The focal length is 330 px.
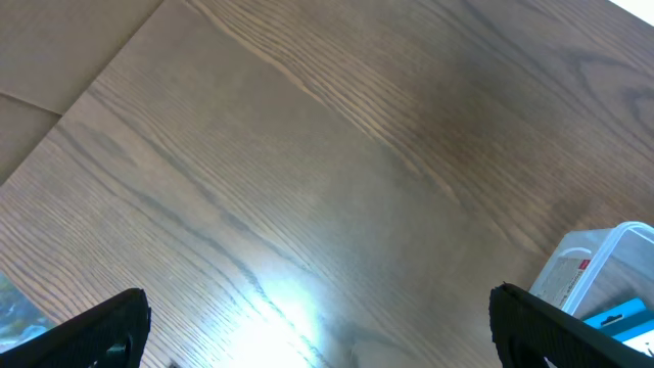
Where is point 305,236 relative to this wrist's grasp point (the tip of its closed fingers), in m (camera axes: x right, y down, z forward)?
(-0.031, 0.033, 0.335)

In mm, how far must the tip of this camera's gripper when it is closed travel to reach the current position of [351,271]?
335

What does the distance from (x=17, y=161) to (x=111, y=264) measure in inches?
8.29

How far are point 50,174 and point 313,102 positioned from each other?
0.384 meters

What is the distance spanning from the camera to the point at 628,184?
1.360ft

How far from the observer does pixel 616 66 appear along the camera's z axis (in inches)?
17.18

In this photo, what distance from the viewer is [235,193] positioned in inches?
17.46

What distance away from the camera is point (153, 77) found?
18.68 inches

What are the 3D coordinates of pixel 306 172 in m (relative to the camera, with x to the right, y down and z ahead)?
(-0.032, -0.016, 0.442)

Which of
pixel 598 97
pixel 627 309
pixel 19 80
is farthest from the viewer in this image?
pixel 19 80

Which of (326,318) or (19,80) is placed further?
(19,80)

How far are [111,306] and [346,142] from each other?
1.255 ft

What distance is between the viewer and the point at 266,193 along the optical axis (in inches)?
17.36

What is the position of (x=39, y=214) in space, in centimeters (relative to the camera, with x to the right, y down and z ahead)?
(-40.4, 4.1, 45.6)

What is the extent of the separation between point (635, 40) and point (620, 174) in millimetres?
185

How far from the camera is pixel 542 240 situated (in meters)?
0.411

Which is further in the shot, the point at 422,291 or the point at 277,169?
the point at 277,169

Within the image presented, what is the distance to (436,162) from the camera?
0.433 m

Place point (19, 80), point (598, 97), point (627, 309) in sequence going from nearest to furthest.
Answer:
point (627, 309) → point (598, 97) → point (19, 80)

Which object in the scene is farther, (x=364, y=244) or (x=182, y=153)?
(x=182, y=153)

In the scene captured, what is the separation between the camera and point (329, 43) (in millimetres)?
466

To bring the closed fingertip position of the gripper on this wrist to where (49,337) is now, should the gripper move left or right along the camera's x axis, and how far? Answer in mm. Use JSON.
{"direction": "left", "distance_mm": 54}

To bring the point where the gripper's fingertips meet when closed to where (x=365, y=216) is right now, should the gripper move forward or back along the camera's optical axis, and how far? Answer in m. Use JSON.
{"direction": "forward", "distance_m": 0.334}

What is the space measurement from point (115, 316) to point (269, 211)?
0.360 metres

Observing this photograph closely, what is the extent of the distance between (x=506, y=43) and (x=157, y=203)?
523mm

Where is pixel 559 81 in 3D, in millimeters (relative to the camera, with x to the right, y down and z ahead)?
(307, -138, 438)

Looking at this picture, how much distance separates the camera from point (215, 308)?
424 mm
